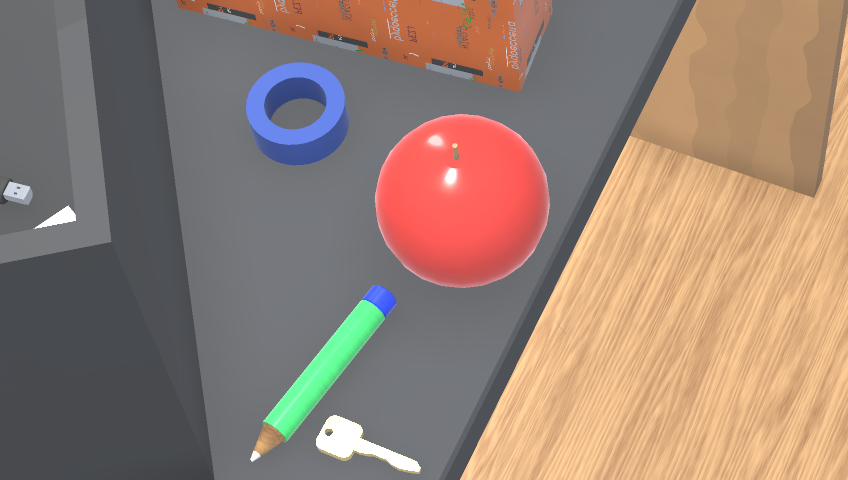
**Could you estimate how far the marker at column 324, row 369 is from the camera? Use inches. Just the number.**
37.2

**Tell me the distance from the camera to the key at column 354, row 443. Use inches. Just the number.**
36.9

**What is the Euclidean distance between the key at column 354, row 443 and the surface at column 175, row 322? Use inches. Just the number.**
4.1

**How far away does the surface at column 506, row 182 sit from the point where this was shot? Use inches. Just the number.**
36.4

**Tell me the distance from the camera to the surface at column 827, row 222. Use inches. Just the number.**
70.0

